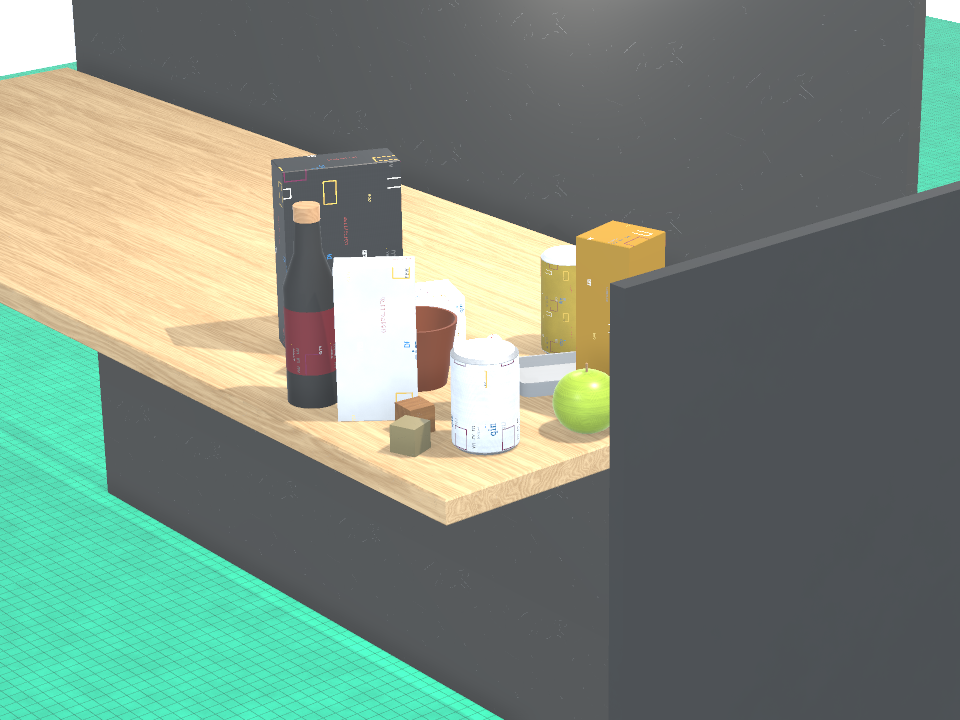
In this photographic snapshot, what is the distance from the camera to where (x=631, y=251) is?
2.746 meters

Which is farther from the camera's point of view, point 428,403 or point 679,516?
point 428,403

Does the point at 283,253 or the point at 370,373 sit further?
the point at 283,253

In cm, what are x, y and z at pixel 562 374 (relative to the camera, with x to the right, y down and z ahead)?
(9.6, 1.7, 294.4)

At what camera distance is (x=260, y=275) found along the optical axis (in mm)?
3303

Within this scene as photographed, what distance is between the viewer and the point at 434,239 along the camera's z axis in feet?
11.266

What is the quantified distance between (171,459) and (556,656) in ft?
3.374

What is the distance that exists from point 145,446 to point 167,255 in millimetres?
1177

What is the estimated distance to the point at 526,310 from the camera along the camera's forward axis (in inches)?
124.46

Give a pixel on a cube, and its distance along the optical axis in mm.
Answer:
(410, 436), 2721 mm

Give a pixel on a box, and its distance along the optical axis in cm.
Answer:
(374, 335), 279.0 cm

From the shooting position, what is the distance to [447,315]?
2.934m

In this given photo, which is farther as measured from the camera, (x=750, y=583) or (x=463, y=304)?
(x=463, y=304)

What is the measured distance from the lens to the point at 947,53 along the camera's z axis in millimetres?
7660

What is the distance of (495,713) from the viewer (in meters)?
3.855

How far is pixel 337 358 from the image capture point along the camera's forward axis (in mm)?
2799

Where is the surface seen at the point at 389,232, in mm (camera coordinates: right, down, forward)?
(-107, -151, 3007)

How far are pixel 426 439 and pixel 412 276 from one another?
17.9 centimetres

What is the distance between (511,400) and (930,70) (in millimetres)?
5008
